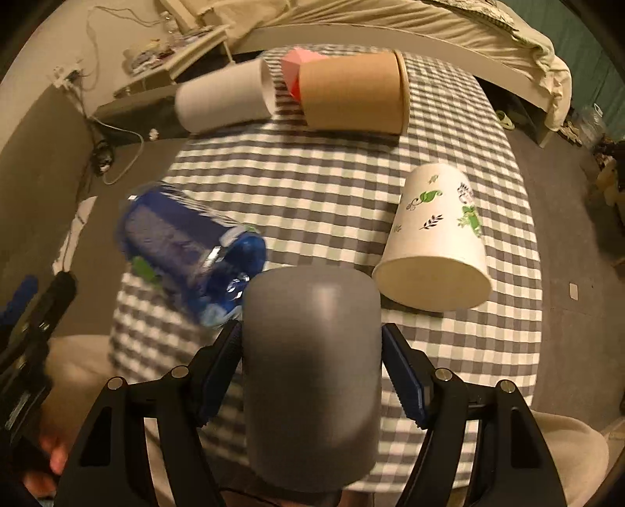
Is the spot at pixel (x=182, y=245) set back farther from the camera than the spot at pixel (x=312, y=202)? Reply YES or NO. NO
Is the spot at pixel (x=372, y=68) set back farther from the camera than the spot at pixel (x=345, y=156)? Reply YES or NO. NO
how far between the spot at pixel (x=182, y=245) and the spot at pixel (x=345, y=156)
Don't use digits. sixteen centimetres
